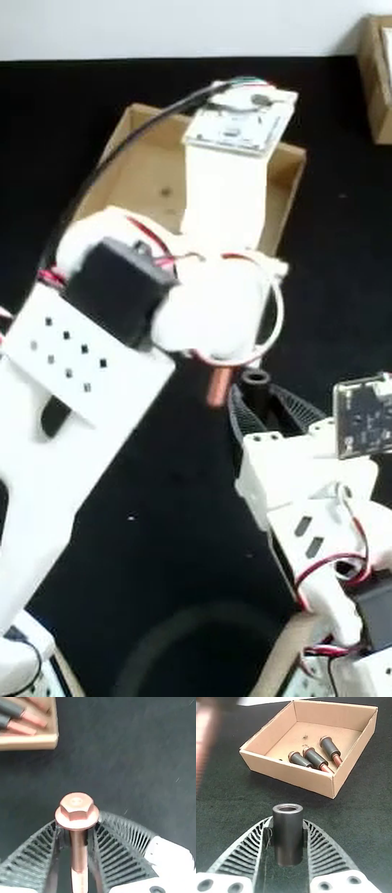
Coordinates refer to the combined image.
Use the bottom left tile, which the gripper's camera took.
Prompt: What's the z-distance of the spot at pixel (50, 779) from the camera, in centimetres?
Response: approx. 26.8 centimetres

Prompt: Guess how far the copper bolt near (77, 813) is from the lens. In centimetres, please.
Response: approx. 11.0 centimetres

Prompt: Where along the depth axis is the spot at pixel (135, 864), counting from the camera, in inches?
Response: approx. 3.6 inches

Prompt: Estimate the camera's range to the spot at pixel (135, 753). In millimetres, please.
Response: approx. 295 millimetres

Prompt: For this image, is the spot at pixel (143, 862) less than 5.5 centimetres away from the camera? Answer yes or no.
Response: no

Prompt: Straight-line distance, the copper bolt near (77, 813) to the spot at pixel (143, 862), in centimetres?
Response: approx. 3.9 centimetres

